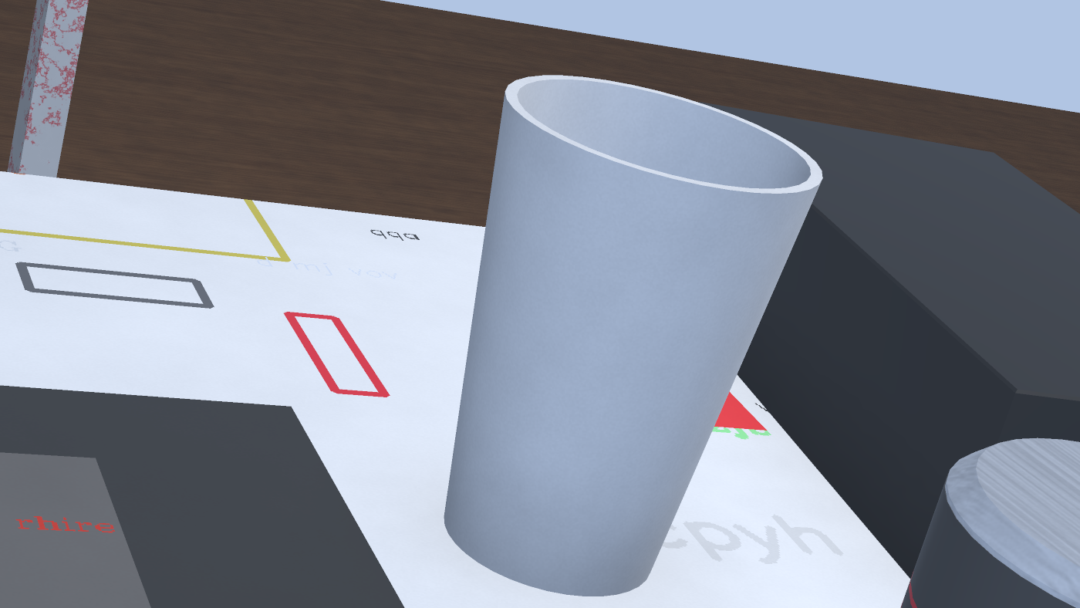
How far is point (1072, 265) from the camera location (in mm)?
676

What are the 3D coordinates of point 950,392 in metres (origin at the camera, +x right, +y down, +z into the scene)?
(0.113, 0.024, 0.576)

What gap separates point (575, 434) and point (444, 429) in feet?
0.335

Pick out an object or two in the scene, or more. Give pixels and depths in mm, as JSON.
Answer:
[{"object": "cup", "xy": [610, 322], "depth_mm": 491}]

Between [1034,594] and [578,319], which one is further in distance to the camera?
[578,319]

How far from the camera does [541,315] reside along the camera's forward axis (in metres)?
0.497

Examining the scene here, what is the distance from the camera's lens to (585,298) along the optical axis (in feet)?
1.608

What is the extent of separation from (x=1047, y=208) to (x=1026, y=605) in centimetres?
41.8

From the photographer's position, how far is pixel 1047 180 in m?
5.181

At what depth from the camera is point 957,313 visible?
59.6cm

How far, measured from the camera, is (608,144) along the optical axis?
54.8cm

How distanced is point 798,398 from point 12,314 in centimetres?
24.1

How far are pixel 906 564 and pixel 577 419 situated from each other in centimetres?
13.3

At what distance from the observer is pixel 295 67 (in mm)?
4394

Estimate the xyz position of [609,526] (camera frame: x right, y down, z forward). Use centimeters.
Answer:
(1.7, 5.5, 51.7)

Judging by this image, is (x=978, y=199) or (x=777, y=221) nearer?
(x=777, y=221)

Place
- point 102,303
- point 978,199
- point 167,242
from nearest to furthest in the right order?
point 102,303 < point 167,242 < point 978,199

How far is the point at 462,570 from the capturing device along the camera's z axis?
0.523 meters
